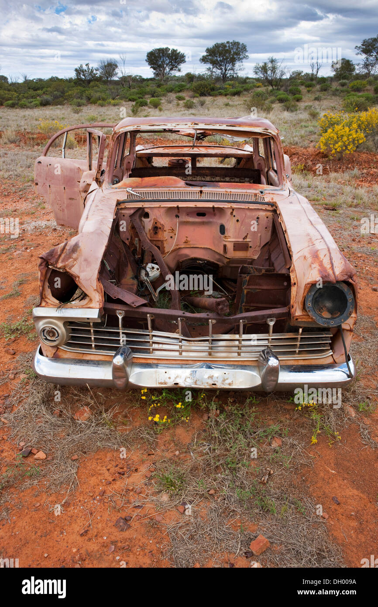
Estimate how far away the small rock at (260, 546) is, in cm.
206.8
